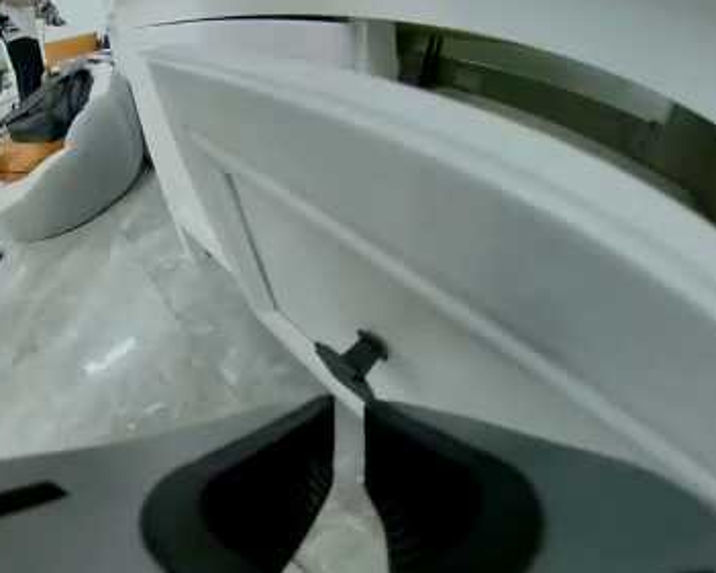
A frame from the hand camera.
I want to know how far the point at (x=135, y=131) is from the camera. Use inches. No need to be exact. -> 42 inches
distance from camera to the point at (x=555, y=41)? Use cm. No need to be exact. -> 10 centimeters
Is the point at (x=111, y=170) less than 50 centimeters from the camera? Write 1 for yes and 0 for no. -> 0
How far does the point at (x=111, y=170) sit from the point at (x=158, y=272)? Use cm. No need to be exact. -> 63 centimeters
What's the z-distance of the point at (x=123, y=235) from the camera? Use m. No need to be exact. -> 0.99 meters
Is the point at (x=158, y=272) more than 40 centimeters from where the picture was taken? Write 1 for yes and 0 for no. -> 1
